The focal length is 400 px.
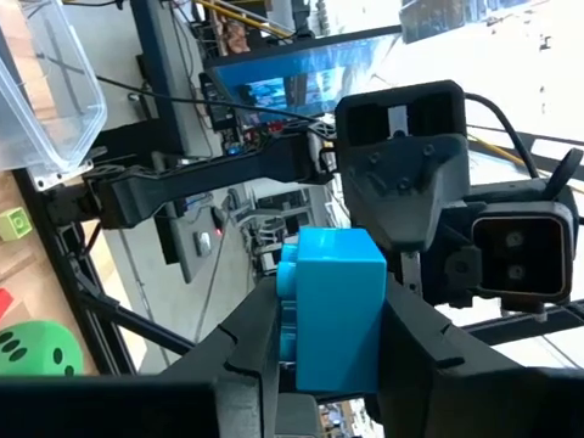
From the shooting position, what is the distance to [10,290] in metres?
0.465

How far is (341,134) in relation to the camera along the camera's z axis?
0.201 metres

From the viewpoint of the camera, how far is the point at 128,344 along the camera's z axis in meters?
0.701

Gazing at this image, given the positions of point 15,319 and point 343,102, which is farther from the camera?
point 15,319

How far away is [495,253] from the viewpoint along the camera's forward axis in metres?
0.215

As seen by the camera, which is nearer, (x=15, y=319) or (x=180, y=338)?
(x=15, y=319)

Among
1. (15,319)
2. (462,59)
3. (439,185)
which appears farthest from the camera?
(462,59)

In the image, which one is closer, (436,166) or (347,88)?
(436,166)

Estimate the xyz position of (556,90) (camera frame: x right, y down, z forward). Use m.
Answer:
(1.513, -0.734, 2.278)

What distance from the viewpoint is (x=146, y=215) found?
545 millimetres

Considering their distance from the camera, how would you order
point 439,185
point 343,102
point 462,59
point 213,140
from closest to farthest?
1. point 439,185
2. point 343,102
3. point 213,140
4. point 462,59

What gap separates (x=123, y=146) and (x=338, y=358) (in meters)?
0.980

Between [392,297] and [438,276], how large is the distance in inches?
5.31

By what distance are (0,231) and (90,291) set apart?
0.159m

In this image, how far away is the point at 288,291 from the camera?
90 millimetres

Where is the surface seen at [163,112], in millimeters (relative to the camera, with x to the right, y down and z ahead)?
(-313, -259, 954)

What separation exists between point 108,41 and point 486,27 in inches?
107.34

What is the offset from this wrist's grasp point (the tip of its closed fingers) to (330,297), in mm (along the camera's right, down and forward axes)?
(1, -3, -22)

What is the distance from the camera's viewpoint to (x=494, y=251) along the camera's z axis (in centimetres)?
21.5

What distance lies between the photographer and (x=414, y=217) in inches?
5.74

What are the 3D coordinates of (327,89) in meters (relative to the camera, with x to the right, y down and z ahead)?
(0.102, -0.367, 1.123)

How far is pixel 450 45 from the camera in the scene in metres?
3.134

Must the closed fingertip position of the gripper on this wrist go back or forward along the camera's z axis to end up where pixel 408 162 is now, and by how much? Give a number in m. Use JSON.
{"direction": "forward", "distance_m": 0.071}

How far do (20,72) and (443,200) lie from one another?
61.9 cm

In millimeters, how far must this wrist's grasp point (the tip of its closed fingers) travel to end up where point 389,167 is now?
94

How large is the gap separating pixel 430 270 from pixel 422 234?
8.4 cm

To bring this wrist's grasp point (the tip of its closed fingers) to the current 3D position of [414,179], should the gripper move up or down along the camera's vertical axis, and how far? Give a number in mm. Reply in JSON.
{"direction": "up", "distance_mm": 38}
